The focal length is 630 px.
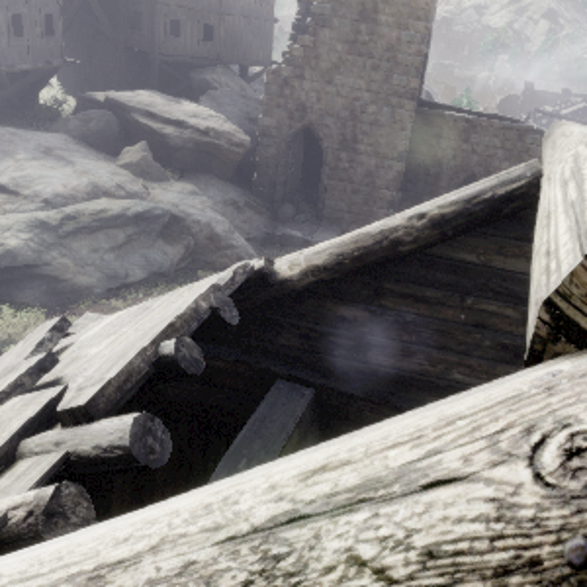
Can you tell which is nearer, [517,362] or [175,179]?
[517,362]

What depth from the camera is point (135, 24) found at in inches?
1338

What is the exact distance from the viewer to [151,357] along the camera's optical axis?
4377 mm

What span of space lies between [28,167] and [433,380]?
17609mm

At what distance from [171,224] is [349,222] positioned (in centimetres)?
801

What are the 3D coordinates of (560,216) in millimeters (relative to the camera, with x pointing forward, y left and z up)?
(1378, -629, 181)

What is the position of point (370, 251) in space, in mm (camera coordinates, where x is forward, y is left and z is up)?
(5650, -725, 395)

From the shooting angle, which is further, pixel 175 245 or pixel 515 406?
pixel 175 245

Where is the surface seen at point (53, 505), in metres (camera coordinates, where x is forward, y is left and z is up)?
(3.29, 1.07, -0.97)

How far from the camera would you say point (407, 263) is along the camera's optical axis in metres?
5.77

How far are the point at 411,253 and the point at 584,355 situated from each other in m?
4.80

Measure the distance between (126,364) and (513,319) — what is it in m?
3.39

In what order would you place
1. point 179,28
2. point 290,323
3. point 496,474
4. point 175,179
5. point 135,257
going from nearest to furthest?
point 496,474 → point 290,323 → point 135,257 → point 175,179 → point 179,28

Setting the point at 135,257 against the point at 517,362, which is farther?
the point at 135,257

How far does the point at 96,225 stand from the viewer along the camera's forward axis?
18.2 metres

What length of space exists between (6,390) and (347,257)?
277 centimetres

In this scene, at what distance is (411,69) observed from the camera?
22.9 m

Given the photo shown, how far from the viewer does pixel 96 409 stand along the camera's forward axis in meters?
3.84

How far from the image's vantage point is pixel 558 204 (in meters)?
1.52

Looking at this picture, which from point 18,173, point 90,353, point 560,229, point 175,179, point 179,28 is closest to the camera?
point 560,229

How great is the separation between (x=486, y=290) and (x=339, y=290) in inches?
55.1

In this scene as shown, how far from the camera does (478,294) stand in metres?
5.66

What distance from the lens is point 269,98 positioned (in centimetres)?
2473
